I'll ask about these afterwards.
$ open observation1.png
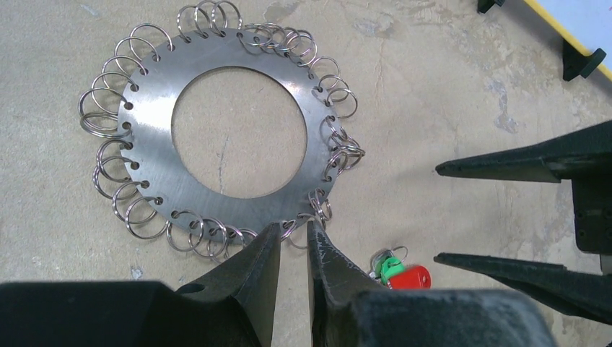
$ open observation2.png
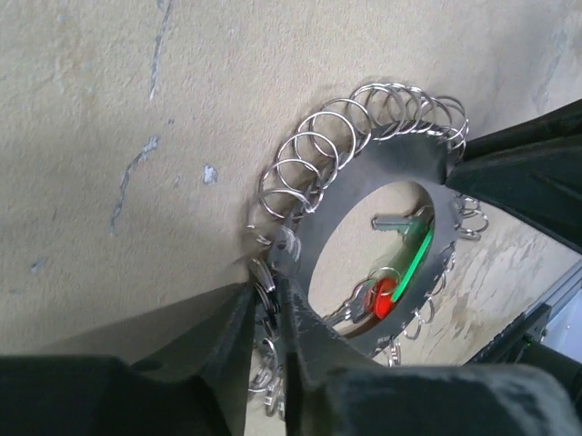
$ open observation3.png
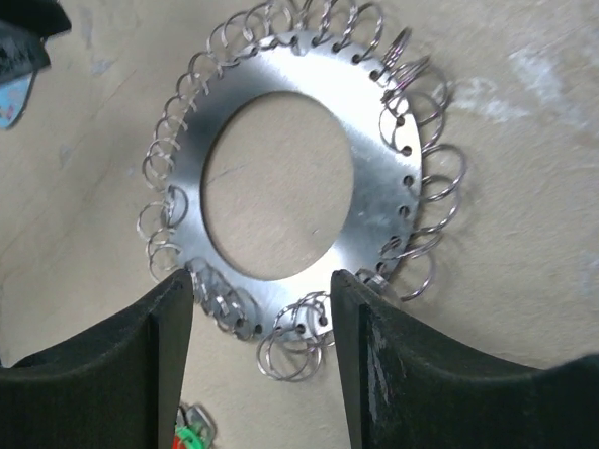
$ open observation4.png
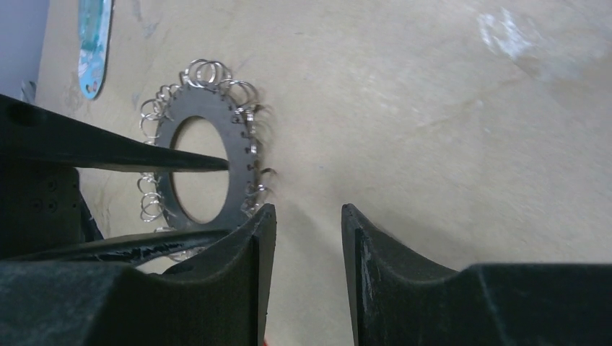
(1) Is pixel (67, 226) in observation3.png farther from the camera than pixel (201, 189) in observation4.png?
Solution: yes
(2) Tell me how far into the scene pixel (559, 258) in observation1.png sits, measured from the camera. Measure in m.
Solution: 0.306
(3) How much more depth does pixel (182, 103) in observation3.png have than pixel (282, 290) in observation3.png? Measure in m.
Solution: 0.046
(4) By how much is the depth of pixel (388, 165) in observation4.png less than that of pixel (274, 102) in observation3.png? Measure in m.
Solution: 0.046
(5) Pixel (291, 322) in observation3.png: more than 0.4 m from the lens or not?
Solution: no
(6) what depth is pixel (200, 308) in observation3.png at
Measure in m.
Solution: 0.223
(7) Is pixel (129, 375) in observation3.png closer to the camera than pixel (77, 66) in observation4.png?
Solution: yes
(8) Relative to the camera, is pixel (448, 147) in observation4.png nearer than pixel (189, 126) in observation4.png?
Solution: yes
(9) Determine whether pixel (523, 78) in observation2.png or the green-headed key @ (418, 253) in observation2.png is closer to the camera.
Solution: green-headed key @ (418, 253) in observation2.png
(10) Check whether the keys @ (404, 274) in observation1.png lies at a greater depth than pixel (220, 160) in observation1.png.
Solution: yes
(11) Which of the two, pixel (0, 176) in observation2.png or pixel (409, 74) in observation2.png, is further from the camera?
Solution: pixel (409, 74) in observation2.png
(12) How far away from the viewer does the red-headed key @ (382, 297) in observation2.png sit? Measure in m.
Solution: 0.211
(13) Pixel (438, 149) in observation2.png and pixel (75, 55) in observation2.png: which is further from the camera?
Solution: pixel (438, 149) in observation2.png
